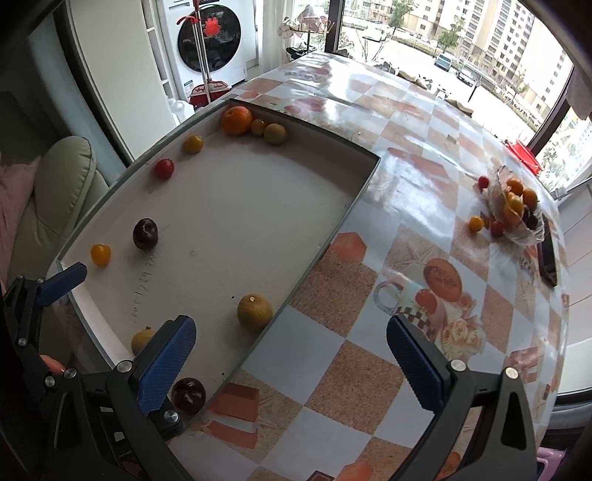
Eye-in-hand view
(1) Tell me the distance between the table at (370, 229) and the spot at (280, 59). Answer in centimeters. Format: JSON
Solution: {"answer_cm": 179.6}
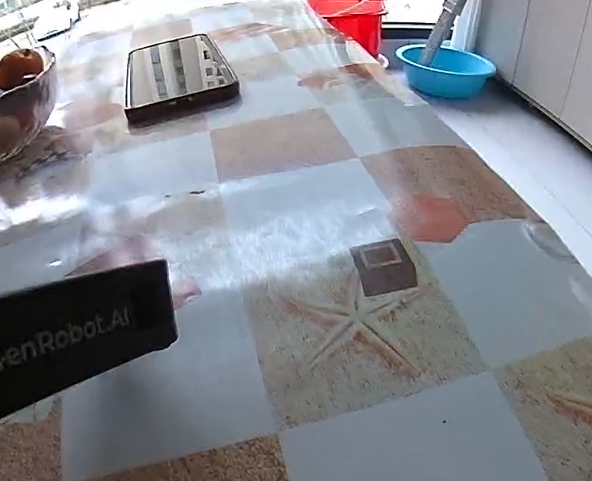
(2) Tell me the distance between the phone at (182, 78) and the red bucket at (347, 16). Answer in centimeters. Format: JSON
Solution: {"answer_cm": 134.2}
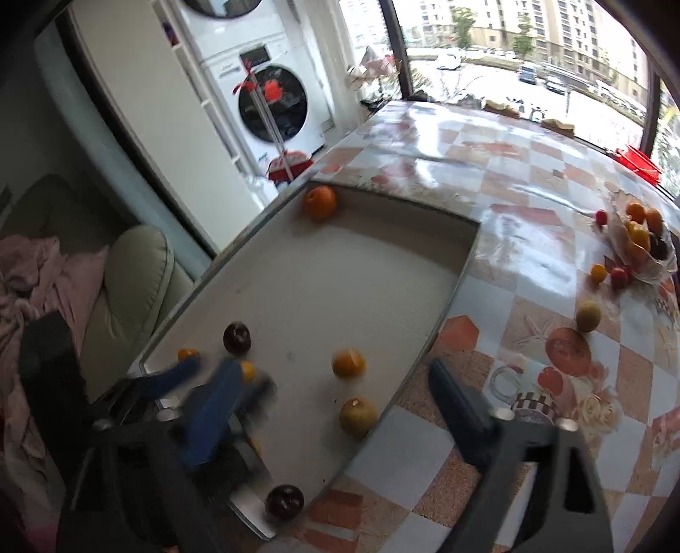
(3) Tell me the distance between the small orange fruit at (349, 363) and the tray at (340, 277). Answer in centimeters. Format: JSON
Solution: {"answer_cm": 9.5}
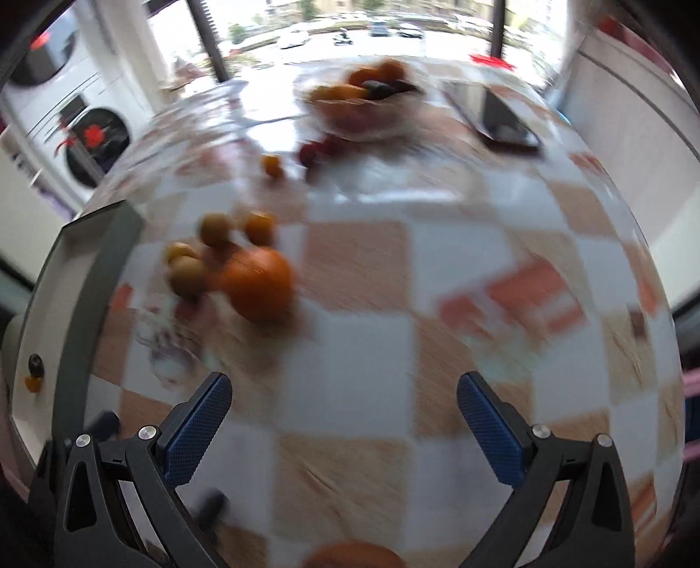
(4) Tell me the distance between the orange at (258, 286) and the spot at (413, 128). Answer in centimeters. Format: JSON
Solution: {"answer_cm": 20.8}
